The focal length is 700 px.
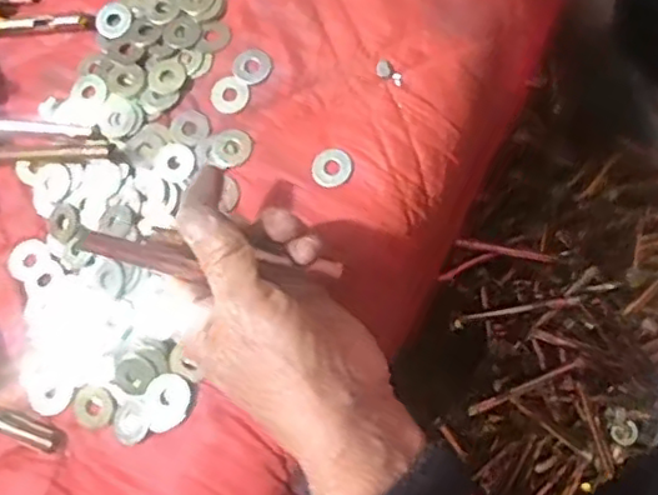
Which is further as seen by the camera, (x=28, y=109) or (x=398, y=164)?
(x=28, y=109)

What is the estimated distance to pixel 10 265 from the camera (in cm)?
41.5

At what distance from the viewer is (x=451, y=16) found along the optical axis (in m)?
0.388

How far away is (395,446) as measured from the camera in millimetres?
292

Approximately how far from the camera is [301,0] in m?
0.407

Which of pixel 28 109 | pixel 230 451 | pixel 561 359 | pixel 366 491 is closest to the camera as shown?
pixel 366 491

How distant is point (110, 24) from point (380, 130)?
17.7 cm

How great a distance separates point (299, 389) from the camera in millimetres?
284

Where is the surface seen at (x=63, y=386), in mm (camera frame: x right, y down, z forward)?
(-134, 70, 395)

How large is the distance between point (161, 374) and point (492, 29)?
0.854 feet

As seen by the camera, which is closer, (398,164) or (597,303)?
(398,164)

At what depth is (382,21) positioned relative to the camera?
392 mm

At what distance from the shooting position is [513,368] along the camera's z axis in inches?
23.75

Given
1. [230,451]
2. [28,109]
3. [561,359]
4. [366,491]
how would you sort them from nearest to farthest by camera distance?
[366,491] < [230,451] < [28,109] < [561,359]

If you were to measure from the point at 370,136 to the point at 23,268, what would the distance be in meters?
0.202

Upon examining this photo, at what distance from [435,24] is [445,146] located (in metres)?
0.071

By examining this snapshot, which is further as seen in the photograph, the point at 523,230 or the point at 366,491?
the point at 523,230

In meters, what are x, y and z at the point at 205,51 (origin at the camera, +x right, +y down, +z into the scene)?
(-0.071, -0.115, 0.415)

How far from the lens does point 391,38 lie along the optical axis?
15.36 inches

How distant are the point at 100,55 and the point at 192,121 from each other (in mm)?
70

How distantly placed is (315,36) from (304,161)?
7.5 cm

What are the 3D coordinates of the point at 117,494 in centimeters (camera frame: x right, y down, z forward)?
(-10.1, 11.9, 37.8)

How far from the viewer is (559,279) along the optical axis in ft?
1.967
